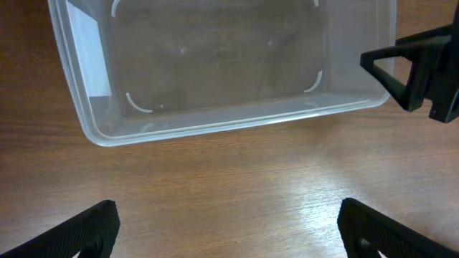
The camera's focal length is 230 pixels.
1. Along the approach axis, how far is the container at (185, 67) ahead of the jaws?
Roughly 0.239 m.
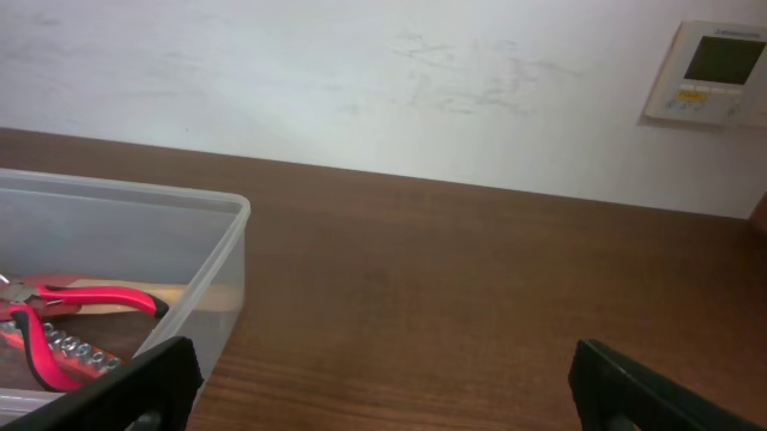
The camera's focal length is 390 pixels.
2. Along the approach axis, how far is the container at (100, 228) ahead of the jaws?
Roughly 0.214 m.
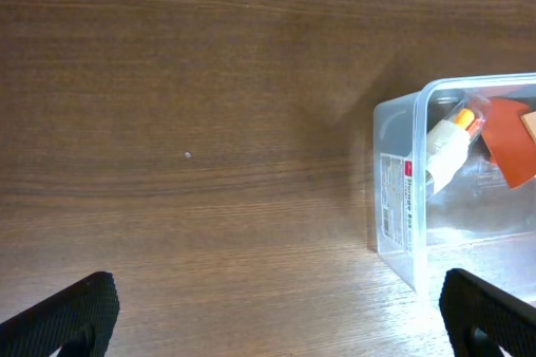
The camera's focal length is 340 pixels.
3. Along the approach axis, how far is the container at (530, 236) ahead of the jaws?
Roughly 0.255 m.
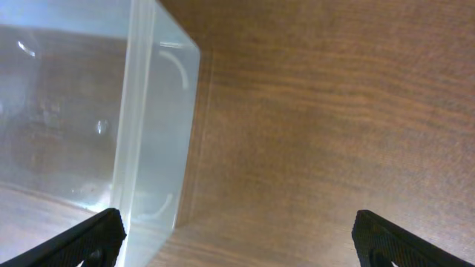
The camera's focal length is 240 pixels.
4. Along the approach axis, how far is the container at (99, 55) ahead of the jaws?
Roughly 0.155 m.
